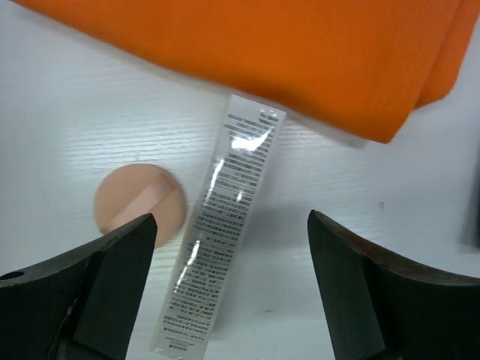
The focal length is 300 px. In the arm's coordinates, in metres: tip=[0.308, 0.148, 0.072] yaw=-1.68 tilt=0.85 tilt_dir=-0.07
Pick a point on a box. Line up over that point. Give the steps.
Box: pixel (221, 226)
Where the gripper would land: (235, 212)
Gap right in the image ~ -0.009 m
Gap up in the image ~ -0.009 m
Image right, in the arm's axes = (cos(yaw), sin(yaw)) = (cos(-1.68), sin(-1.68)) = (-0.109, -0.994)
Image up, in the arm's axes = (-sin(yaw), cos(yaw)) = (0.994, -0.109)
Move = gap right * image right + gap up * image up = -0.009 * (-0.109, -0.994) + (-0.009) * (0.994, -0.109) = (-0.008, 0.010) m
Goal = tip + move = (0.308, 0.148) + (-0.008, 0.010) = (0.300, 0.158) m
Length of the move = sqrt((-0.008)**2 + 0.010**2) = 0.013 m
Lined up before moving (within 0.02 m)? 0.013 < 0.02, so yes
